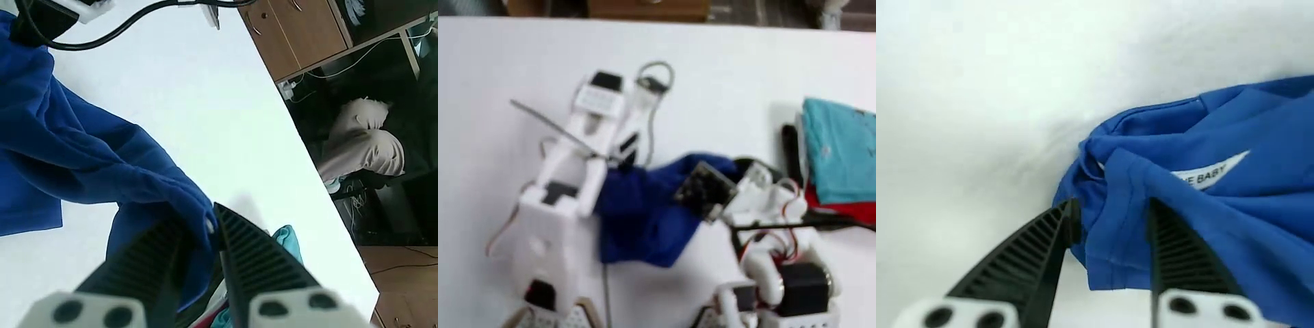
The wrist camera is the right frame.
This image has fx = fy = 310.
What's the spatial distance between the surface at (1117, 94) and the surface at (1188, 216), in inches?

2.5 in

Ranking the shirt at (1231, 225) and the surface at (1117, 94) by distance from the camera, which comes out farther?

the surface at (1117, 94)

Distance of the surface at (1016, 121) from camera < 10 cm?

no

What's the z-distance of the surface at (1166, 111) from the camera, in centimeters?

14.4 cm

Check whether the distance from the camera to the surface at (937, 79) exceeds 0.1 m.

yes

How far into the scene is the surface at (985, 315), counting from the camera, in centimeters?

7.2 cm

